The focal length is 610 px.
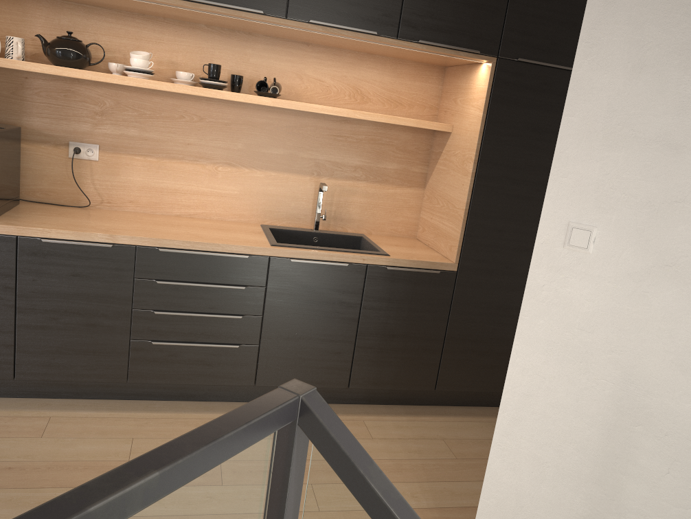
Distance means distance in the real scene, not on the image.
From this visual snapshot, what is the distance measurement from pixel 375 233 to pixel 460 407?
1.13 m

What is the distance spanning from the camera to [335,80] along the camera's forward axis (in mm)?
3415

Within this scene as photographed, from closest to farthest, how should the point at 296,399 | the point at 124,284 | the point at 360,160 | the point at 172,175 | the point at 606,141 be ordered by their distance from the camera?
1. the point at 296,399
2. the point at 606,141
3. the point at 124,284
4. the point at 172,175
5. the point at 360,160

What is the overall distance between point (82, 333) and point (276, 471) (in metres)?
2.00

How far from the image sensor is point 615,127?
1685 millimetres

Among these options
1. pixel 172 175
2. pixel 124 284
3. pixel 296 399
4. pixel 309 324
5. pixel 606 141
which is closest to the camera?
pixel 296 399

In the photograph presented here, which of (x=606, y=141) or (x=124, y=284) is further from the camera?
(x=124, y=284)

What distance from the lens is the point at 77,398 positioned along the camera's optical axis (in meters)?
2.98

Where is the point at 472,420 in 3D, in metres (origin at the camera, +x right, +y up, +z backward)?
(0.70, -0.89, -3.36)

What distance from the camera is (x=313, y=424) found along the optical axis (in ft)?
3.68

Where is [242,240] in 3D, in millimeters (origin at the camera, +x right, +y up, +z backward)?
(-513, 92, -3019)

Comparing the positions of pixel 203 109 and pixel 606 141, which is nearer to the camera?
pixel 606 141

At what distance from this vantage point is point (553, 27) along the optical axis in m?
3.01

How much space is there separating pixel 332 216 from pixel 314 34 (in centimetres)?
108

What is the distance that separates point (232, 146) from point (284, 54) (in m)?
0.58

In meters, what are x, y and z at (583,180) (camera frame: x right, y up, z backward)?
(0.68, 0.23, -1.75)

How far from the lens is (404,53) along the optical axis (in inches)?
126

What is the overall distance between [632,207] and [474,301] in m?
1.66

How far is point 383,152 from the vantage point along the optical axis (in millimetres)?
3585

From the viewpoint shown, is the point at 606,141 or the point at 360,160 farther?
the point at 360,160

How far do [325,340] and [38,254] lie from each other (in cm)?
141

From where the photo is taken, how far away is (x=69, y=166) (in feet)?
10.5

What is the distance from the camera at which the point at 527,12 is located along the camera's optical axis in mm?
2963
